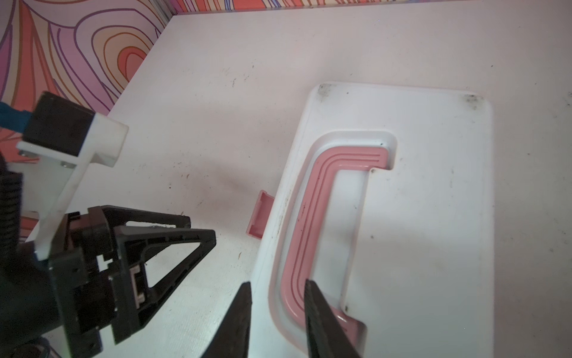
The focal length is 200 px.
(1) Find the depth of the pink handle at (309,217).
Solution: That's 16.3 cm.
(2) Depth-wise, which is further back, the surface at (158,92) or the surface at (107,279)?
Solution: The surface at (158,92) is further away.
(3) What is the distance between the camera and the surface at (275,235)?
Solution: 16.1 cm, roughly.
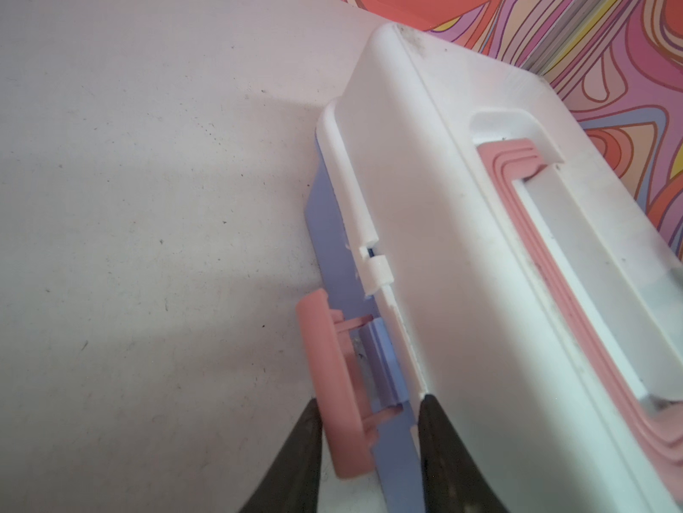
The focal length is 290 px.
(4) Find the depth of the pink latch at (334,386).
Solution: That's 8.6 cm.
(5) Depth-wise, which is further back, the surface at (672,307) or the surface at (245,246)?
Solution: The surface at (245,246) is further away.
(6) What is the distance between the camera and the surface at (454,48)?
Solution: 13.4 cm, roughly.
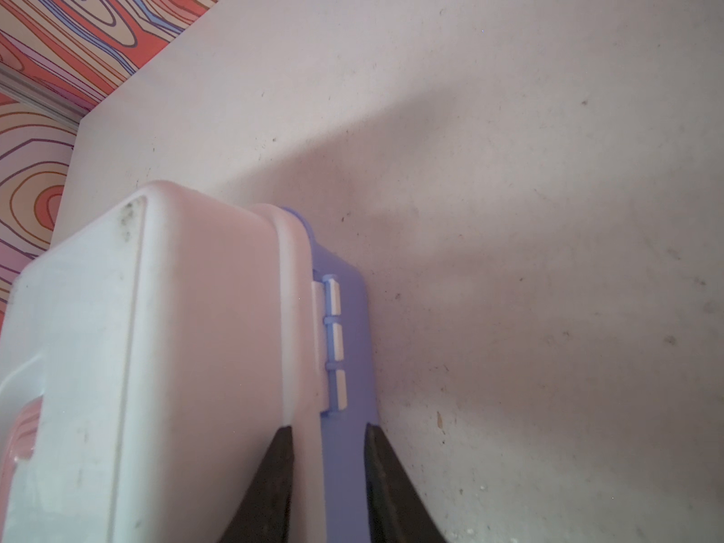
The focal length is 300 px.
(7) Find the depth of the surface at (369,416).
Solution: That's 15.6 cm.
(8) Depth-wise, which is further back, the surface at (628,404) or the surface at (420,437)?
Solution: The surface at (420,437) is further away.
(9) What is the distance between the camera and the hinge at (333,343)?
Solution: 12.5 cm, roughly.
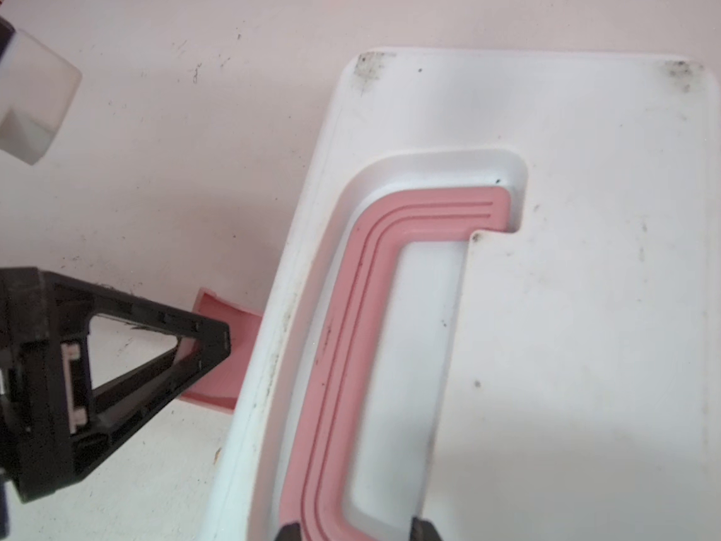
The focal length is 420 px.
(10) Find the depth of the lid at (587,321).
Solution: That's 12.7 cm.
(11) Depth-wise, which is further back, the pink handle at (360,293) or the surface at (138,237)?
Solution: The surface at (138,237) is further away.
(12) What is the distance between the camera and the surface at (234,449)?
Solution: 14.0 cm, roughly.
